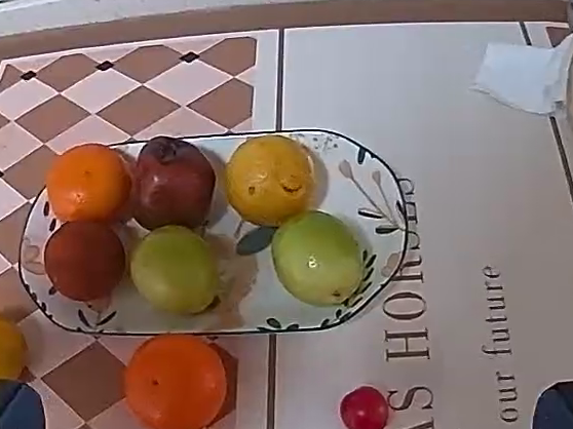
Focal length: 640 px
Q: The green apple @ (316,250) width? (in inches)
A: 2.1 in
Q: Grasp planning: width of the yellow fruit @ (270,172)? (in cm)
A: 5.8 cm
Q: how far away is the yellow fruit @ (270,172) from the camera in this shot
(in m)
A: 0.407 m
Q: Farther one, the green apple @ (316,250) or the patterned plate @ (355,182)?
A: the patterned plate
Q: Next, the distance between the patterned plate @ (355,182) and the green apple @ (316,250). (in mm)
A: 90 mm
